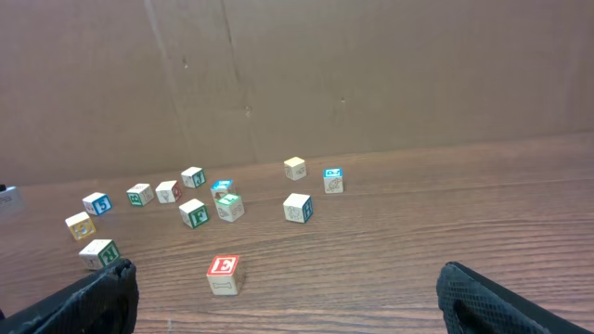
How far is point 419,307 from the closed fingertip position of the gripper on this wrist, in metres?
0.25

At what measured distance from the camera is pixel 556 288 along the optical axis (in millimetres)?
282

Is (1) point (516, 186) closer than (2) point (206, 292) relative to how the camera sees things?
No

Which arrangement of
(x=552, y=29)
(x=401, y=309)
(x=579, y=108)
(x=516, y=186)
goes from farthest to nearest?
(x=579, y=108) > (x=552, y=29) > (x=516, y=186) > (x=401, y=309)

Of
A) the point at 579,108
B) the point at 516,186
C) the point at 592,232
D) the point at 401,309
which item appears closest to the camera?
the point at 401,309

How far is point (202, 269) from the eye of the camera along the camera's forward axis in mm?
377

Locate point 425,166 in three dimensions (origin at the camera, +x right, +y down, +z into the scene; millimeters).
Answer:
(231, 1, 529)

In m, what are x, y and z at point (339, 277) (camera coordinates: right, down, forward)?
(0.050, 0.124, 0.333)

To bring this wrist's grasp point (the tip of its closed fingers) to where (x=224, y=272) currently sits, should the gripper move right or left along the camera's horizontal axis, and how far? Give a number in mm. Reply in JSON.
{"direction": "left", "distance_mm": 76}

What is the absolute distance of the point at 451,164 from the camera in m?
0.52

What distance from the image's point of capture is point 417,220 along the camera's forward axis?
40.2 cm

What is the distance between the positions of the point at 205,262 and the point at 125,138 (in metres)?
0.42

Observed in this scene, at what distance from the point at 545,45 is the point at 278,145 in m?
0.49

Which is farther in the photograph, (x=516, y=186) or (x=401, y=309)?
(x=516, y=186)

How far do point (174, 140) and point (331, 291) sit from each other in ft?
1.59

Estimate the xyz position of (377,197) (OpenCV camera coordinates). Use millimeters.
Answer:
(128, 48, 464)

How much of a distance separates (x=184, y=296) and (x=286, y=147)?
0.36 m

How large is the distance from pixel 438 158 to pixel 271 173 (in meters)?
0.31

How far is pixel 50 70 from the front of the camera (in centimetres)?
61.2

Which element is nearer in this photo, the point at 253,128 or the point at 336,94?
the point at 336,94

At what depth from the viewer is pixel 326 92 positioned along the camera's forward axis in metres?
0.57

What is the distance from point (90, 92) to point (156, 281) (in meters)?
0.47

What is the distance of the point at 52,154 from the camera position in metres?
0.70

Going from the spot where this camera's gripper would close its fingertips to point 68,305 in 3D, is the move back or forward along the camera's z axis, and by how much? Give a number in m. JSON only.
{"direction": "back", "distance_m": 0.029}

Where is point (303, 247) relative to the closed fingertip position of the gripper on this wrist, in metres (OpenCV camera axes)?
(0.013, 0.070, 0.293)

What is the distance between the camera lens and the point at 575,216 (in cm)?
36.2

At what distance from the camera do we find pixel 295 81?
0.57 meters
